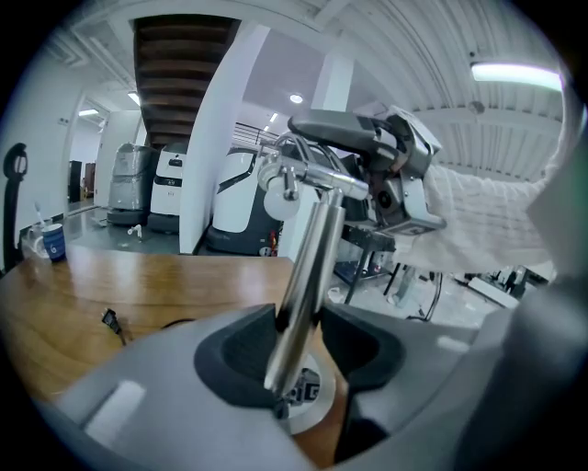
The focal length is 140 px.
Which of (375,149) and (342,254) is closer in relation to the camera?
(375,149)

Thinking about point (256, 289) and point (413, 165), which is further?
point (256, 289)

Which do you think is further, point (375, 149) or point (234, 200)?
point (234, 200)

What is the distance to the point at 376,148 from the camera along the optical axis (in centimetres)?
11.2

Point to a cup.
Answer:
(54, 242)

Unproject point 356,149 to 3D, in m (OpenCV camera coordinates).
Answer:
(0.057, -0.083, 0.114)

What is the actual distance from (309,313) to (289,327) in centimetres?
1.8

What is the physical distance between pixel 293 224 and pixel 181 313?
89.3 cm

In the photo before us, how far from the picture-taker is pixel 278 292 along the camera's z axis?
1.072 feet

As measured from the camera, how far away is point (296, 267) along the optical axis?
0.09m

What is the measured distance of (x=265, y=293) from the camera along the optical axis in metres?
0.31

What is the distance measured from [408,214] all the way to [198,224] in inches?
57.40

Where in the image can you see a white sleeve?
(487, 212)

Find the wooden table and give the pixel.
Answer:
(139, 281)

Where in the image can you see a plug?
(111, 319)

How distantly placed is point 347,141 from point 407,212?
8.7cm

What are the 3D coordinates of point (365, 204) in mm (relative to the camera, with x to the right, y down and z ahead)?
(79, -37, 150)

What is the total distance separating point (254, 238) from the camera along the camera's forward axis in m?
1.30

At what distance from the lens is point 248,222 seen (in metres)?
1.23

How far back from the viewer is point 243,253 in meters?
1.30

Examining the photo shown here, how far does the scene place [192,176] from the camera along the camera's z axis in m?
0.78
